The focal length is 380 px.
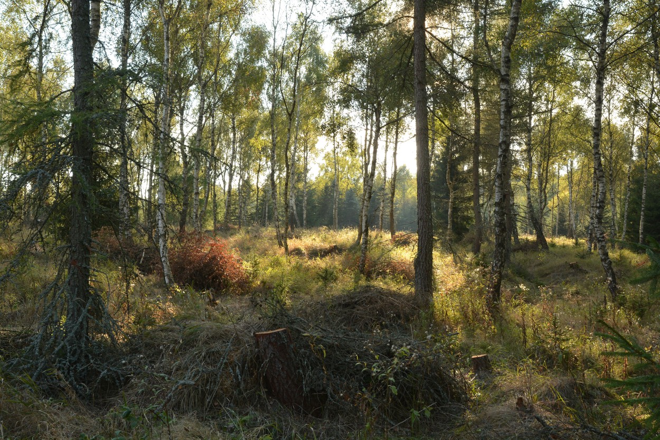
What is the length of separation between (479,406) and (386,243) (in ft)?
40.9

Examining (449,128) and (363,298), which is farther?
(449,128)

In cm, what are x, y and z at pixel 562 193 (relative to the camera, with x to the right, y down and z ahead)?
(2332, -270, 3841)

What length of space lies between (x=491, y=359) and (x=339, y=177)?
29106 millimetres

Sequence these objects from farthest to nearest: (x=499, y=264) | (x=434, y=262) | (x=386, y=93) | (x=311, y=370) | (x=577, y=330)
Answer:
(x=434, y=262) > (x=386, y=93) > (x=499, y=264) > (x=577, y=330) > (x=311, y=370)

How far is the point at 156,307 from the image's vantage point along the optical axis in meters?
6.52

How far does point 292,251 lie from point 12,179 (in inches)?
462

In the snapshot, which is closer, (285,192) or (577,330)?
(577,330)

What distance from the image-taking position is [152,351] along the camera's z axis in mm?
4582

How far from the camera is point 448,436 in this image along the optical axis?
347 cm

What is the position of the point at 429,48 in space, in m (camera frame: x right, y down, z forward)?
(2.20, -3.79, 8.49)

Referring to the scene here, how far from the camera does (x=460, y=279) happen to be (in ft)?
30.0

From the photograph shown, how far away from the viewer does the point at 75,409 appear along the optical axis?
3.62m

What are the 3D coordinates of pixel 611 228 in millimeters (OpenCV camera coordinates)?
(17297, 520, 23562)

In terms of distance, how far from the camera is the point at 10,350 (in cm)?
441

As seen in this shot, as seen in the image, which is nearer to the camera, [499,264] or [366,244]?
[499,264]

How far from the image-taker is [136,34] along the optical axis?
43.0 ft

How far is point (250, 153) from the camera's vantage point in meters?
31.7

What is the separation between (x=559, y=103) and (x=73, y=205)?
22973 mm

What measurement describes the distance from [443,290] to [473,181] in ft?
28.8

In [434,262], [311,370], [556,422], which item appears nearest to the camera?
[556,422]

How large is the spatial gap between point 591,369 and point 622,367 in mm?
487

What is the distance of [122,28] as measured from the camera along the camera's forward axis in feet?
39.5
